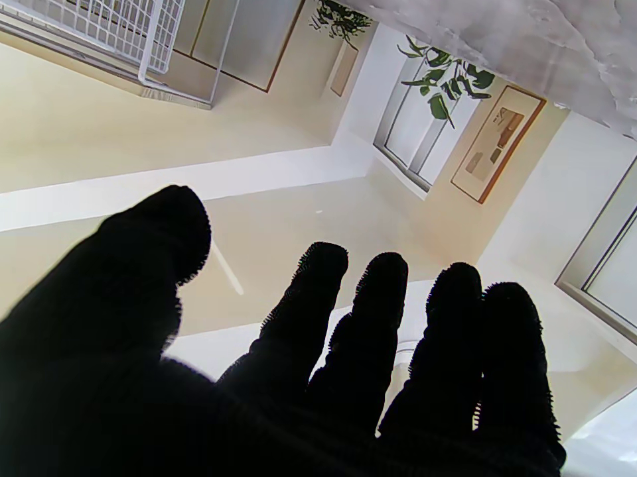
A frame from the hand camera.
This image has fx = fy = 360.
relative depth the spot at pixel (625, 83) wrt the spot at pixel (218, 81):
-0.137 m
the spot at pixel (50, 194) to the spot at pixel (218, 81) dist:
0.281 m
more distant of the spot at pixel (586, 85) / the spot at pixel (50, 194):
the spot at pixel (50, 194)
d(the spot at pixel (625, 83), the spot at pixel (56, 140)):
0.675 m
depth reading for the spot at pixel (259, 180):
0.514 m
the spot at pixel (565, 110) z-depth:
0.520 m
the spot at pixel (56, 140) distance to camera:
0.499 m
